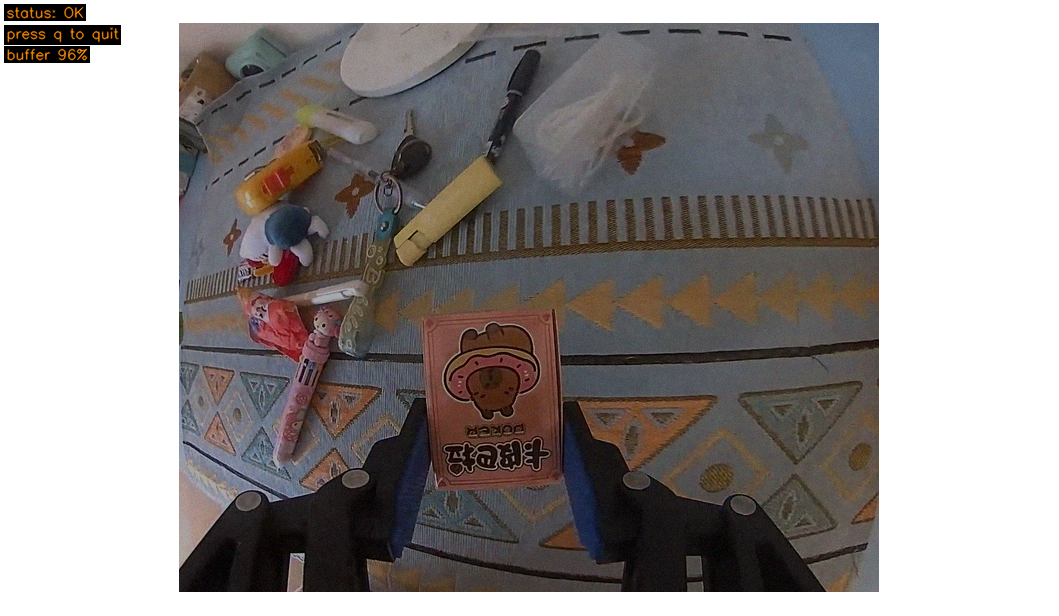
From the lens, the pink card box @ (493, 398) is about 10.4 cm away.
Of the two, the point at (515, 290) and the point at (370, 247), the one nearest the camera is the point at (515, 290).
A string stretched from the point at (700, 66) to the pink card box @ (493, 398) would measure 24.0 cm.
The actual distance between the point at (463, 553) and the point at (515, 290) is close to 16.9 cm.
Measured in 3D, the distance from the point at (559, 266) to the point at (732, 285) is 9.5 cm.
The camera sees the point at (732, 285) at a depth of 17.1 cm.
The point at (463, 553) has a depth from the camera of 19.3 cm.
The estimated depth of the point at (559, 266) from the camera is 20.0 cm.
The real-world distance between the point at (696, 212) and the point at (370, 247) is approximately 20.9 cm.
